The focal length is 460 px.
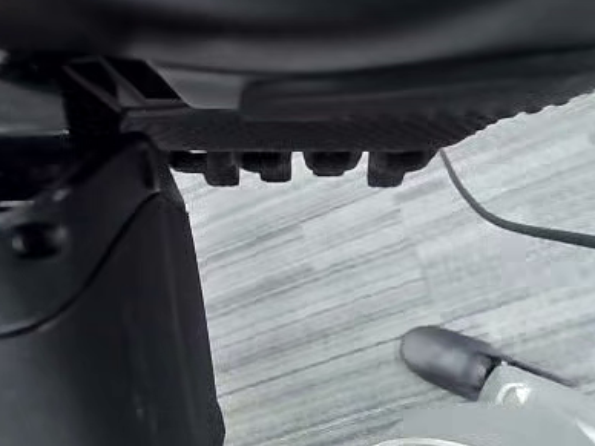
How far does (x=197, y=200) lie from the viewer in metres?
0.716

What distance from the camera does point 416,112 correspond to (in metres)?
0.063

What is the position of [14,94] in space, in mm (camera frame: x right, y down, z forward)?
(-29, -13, 48)

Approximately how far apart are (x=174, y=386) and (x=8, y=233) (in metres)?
0.023

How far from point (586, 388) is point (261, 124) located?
602 millimetres

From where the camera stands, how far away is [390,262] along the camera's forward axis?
0.615m

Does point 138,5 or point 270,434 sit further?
point 270,434

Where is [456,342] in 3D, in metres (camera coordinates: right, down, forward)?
(0.190, 0.145, 0.562)

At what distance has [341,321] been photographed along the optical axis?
1.992ft

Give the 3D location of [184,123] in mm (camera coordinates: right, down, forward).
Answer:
(-16, -14, 66)

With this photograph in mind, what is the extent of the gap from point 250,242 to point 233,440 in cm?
27.4

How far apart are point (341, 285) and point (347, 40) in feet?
1.919

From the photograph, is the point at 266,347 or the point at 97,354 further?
the point at 266,347

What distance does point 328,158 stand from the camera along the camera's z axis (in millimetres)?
102

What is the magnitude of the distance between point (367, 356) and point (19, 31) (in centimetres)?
58.7

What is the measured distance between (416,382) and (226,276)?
0.962ft

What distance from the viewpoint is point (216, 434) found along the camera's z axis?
0.062m

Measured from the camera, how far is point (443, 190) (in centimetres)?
62.7

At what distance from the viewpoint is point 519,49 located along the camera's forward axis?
5.2 cm

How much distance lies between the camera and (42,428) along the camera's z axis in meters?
0.039
